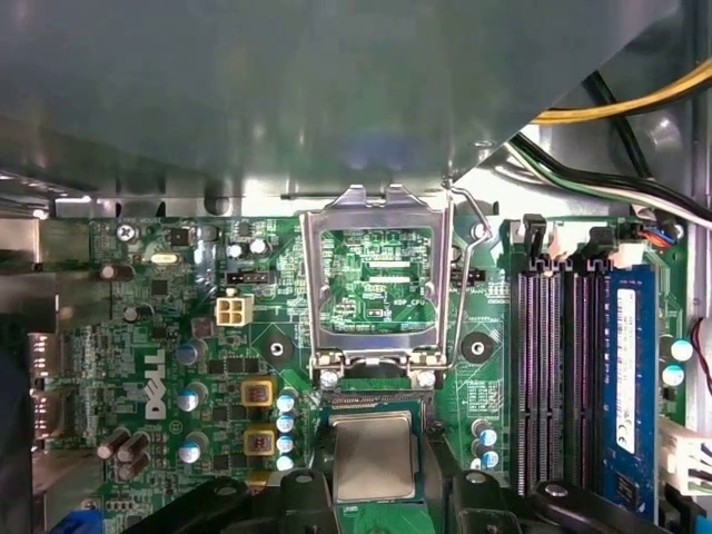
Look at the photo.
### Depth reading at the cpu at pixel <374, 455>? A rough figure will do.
That's 0.16 metres.

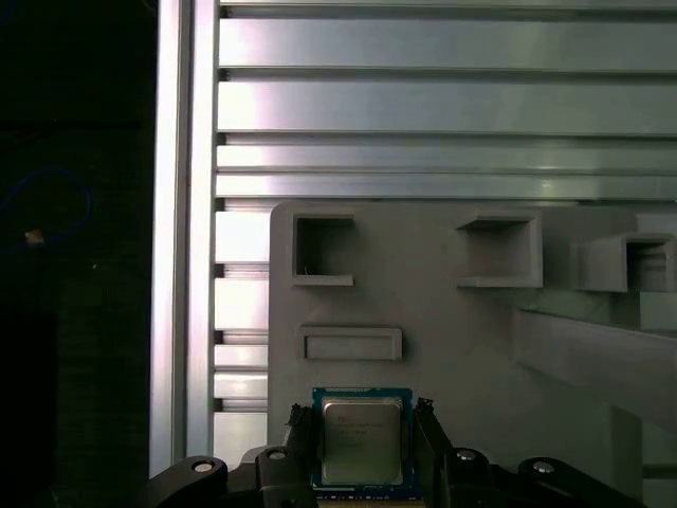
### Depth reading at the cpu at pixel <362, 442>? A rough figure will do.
That's 0.15 metres.

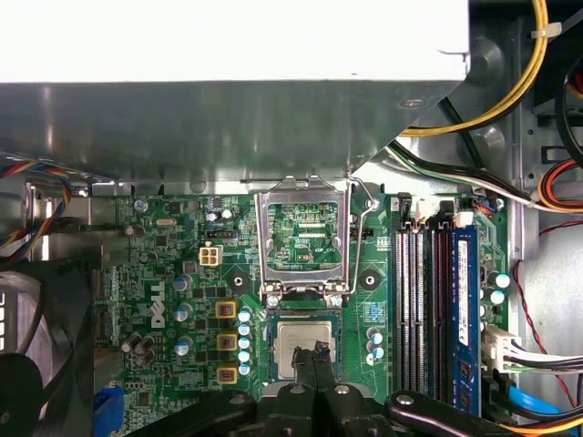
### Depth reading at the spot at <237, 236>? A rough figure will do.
That's 0.21 metres.

